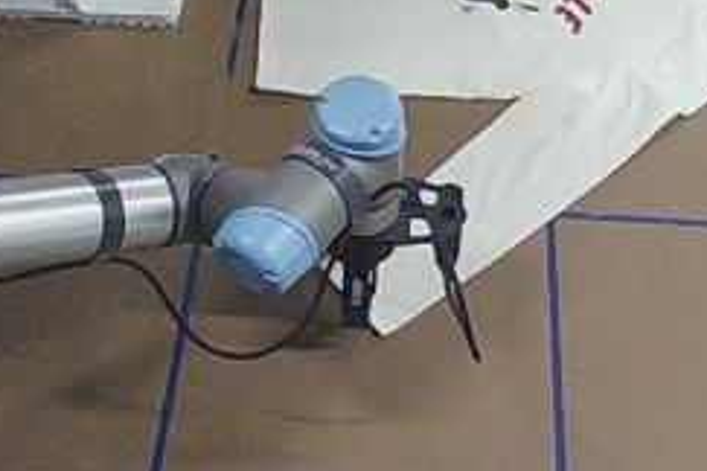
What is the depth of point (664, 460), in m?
1.063
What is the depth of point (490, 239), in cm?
121.3
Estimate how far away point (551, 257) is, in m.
1.202
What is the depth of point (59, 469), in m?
1.057
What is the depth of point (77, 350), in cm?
113.1
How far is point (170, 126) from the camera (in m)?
1.308
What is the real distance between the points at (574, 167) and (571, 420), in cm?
32.7
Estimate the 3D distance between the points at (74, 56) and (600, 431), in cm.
79.7
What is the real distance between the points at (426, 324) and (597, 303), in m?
0.189
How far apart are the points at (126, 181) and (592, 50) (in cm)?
71.3
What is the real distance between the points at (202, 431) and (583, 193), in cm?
51.8
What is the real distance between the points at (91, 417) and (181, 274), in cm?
18.9
